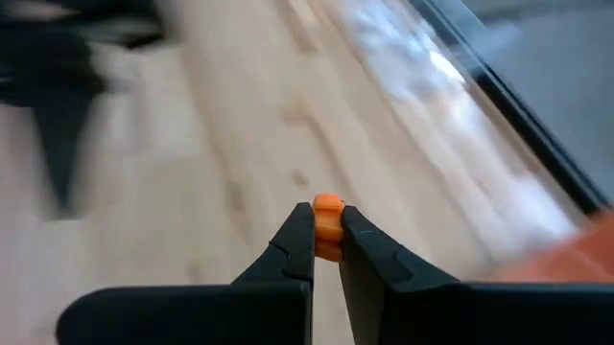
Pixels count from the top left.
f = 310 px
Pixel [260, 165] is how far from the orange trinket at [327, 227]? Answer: Best guess: 0.240 m.
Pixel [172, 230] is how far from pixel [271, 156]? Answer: Best guess: 0.122 m.
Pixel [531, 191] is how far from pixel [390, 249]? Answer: Best guess: 0.357 m.
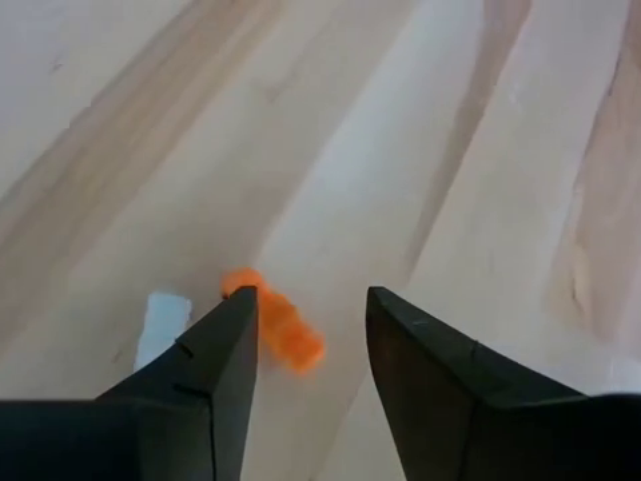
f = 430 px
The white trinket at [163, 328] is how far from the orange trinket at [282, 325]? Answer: Best guess: 0.034 m.
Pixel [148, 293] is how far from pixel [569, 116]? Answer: Best guess: 0.181 m.
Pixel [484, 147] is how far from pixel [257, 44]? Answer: Best guess: 0.096 m.
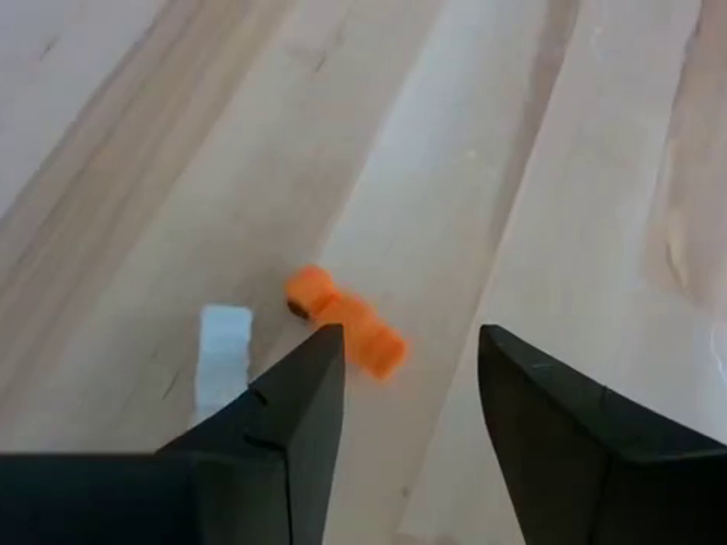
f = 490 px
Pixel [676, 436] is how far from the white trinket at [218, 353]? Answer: Best guess: 0.084 m.
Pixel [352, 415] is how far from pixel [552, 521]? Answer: Best guess: 0.058 m.
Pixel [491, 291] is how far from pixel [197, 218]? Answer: Best guess: 0.083 m.
